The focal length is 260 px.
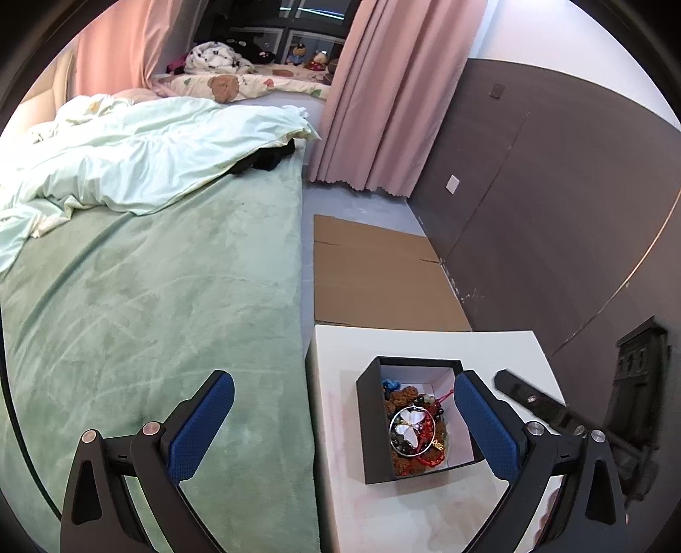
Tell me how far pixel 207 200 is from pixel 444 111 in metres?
1.52

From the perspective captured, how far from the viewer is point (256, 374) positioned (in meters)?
0.25

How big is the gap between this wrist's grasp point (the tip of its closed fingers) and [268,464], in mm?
149

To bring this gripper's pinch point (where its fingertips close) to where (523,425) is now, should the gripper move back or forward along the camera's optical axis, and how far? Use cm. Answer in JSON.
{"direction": "back", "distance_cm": 6.7}

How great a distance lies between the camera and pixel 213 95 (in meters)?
1.07

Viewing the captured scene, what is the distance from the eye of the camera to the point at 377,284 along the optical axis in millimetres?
1099

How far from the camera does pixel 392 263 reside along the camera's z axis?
4.025 ft

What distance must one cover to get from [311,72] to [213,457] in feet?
7.94

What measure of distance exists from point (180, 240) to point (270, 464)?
340 millimetres

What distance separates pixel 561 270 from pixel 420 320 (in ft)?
1.94

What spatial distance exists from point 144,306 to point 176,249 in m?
0.11

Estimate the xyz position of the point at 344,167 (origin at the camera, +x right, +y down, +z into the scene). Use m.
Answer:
(0.010, -0.793, 1.485)

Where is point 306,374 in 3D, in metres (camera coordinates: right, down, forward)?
(-0.043, 0.094, 0.303)

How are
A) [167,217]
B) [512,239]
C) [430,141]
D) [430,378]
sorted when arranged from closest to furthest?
[430,378] → [167,217] → [512,239] → [430,141]

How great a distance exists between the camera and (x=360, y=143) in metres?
1.35

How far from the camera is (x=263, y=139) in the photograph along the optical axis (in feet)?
1.78

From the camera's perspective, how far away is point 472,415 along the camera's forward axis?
8.6 cm

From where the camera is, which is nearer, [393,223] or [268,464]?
[268,464]

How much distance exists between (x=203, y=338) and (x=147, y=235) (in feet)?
0.76

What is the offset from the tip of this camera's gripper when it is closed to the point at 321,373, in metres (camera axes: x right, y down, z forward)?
(-0.022, 0.049, 0.144)

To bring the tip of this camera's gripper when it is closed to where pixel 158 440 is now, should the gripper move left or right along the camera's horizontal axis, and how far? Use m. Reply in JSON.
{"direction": "left", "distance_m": 0.056}

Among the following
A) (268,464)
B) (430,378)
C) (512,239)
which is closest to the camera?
(268,464)

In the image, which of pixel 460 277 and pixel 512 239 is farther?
pixel 460 277

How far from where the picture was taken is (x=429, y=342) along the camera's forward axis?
35.0cm

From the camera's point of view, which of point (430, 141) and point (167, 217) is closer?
point (167, 217)

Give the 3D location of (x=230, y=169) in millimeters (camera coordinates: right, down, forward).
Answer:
(-253, -287, 507)

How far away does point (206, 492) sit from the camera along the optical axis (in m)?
0.16
